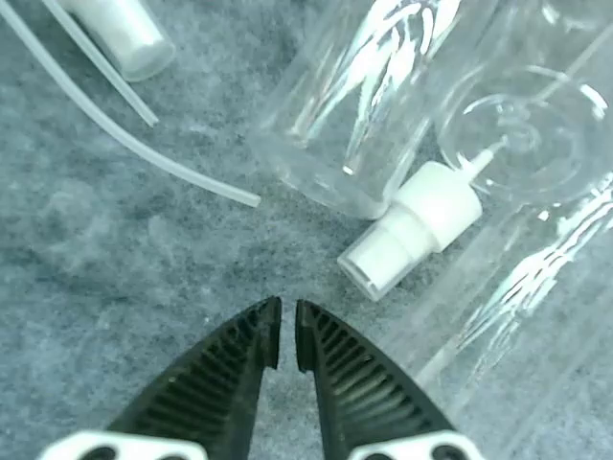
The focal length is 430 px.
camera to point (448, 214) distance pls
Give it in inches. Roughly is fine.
Its depth is about 5 in.
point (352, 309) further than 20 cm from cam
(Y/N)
N
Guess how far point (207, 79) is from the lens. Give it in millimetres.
Looks like 126 mm.
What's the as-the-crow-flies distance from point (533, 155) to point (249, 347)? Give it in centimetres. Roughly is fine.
The distance is about 11 cm.
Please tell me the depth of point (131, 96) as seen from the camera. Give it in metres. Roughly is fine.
The depth is 0.12 m.
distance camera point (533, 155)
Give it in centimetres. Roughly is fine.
Roughly 14 cm.
